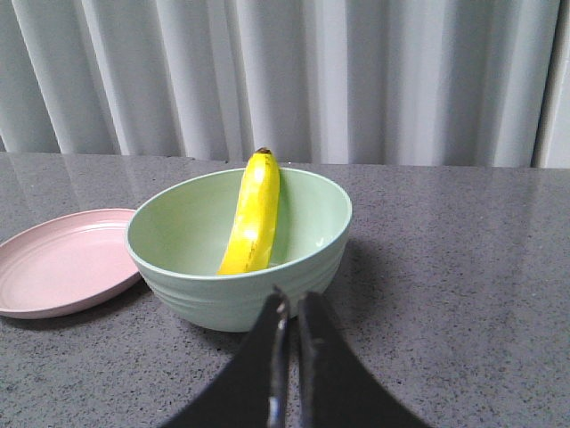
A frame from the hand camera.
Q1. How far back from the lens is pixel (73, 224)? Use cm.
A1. 56.3 cm

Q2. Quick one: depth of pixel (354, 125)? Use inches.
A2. 27.0 in

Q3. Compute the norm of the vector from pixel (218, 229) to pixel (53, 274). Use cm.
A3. 18.9 cm

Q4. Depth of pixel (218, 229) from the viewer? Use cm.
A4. 46.9 cm

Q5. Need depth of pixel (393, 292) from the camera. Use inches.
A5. 16.3 in

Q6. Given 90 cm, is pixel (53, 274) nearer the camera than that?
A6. yes

